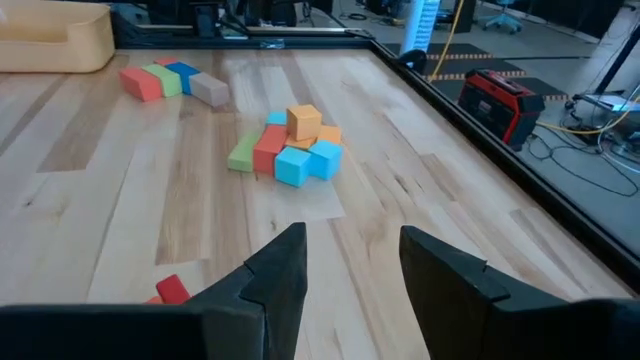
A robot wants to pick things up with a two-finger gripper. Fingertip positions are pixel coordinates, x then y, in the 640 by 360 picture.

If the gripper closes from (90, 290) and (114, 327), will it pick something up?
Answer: No

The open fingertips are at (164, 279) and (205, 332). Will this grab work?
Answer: Yes

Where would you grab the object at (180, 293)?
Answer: [[149, 323], [202, 289]]

